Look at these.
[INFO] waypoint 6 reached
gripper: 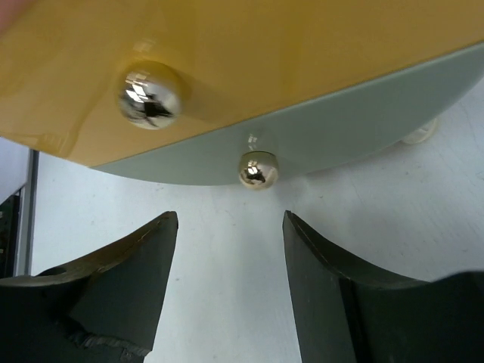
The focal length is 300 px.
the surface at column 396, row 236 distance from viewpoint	16.9 centimetres.
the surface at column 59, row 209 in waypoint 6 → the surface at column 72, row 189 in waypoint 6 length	3.5 centimetres.
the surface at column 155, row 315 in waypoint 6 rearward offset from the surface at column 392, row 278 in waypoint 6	4.2 centimetres.
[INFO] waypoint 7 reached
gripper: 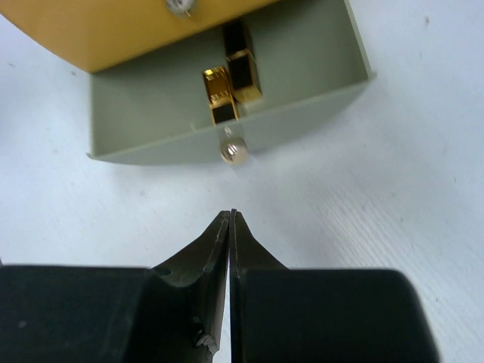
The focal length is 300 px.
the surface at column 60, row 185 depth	34.8 centimetres.
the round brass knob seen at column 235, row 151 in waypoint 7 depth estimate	24.1 centimetres.
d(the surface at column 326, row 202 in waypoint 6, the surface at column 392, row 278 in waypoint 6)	12.9 centimetres.
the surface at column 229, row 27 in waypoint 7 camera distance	28.5 centimetres.
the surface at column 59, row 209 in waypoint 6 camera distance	39.3 centimetres.
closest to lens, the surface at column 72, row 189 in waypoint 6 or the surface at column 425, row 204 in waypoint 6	The surface at column 425, row 204 in waypoint 6.
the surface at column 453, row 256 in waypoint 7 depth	23.1 centimetres.
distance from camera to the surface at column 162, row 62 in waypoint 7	31.5 centimetres.
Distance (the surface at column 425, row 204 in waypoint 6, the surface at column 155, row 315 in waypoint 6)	15.2 centimetres.
